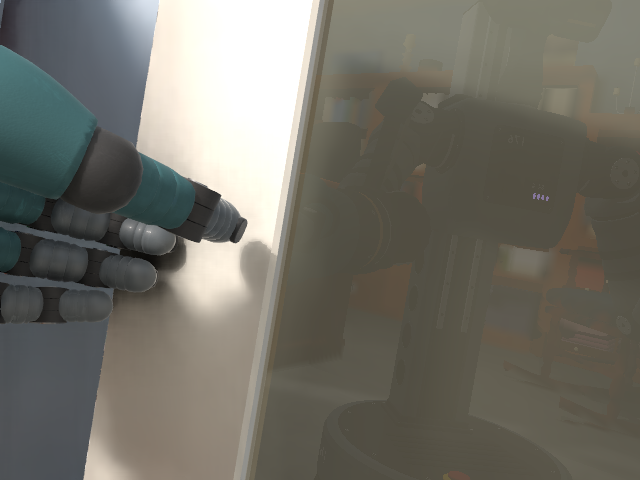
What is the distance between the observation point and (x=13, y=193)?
0.189 metres

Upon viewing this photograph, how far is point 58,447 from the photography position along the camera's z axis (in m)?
0.380

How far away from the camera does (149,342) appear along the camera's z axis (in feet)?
0.741

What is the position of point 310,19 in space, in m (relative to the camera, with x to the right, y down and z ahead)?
(-0.004, -0.084, 0.206)

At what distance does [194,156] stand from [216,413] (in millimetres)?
104

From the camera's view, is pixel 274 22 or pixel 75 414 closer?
pixel 274 22

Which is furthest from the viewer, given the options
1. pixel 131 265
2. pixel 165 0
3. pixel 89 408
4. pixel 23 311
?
pixel 89 408

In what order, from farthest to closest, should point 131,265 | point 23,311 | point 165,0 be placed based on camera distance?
1. point 165,0
2. point 131,265
3. point 23,311

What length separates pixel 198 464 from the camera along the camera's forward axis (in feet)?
0.708

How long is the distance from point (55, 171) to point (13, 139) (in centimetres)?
1.1

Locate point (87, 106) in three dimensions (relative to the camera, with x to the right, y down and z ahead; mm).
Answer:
(-163, -93, 376)

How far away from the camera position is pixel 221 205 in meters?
0.177

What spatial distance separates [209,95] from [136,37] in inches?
7.53

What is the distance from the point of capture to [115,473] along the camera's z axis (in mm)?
230

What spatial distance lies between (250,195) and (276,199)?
0.038 feet

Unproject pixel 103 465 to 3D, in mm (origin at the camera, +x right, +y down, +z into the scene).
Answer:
(-93, 97, 232)

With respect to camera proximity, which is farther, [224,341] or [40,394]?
[40,394]

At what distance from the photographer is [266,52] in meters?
0.212

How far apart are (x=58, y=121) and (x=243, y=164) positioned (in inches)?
3.71

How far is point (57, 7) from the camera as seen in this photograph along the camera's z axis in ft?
1.240

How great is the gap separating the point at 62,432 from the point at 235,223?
0.933 ft

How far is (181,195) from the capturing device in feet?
0.510

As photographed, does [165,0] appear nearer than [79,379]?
Yes
